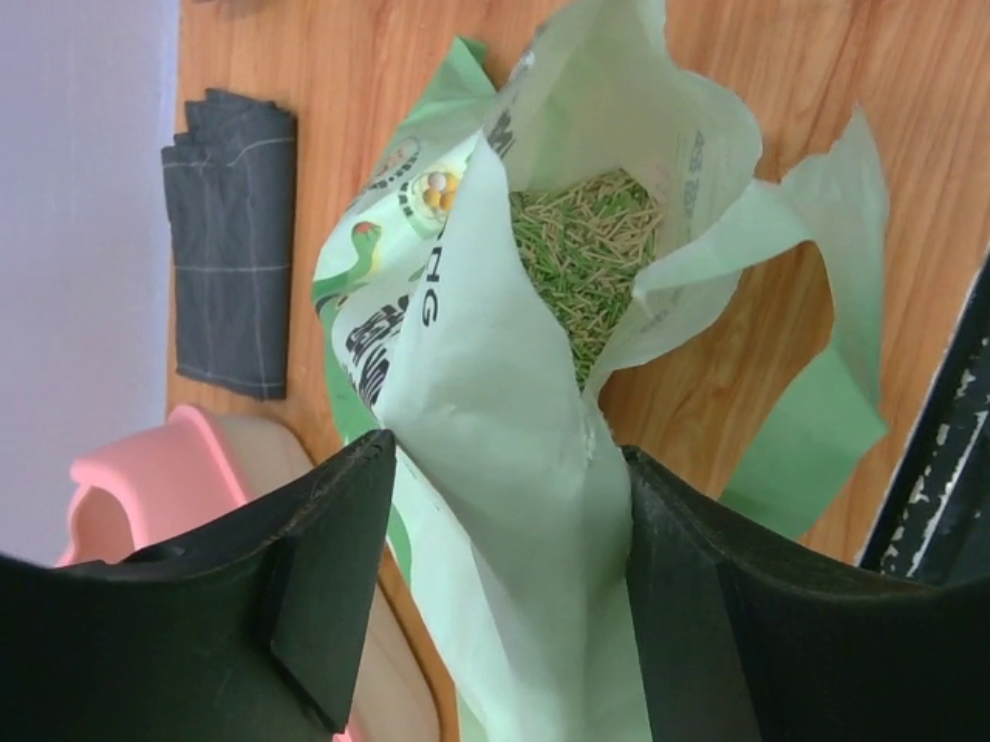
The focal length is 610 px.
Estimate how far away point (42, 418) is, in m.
0.655
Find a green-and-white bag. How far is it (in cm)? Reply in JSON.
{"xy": [511, 524], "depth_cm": 12.7}
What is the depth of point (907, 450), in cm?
22.2
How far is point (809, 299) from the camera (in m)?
0.239
